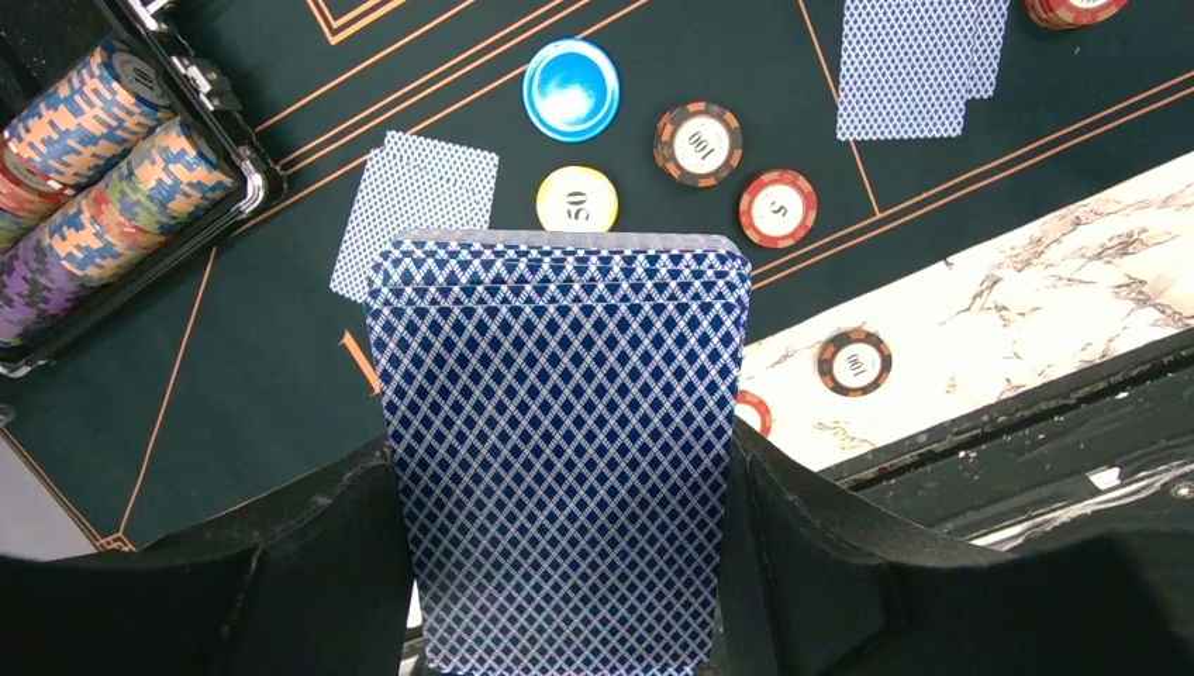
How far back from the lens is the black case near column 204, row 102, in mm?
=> 293 mm
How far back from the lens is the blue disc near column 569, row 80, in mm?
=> 310 mm
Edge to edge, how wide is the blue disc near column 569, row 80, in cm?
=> 4.9 cm
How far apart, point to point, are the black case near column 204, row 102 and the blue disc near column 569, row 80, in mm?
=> 178 mm
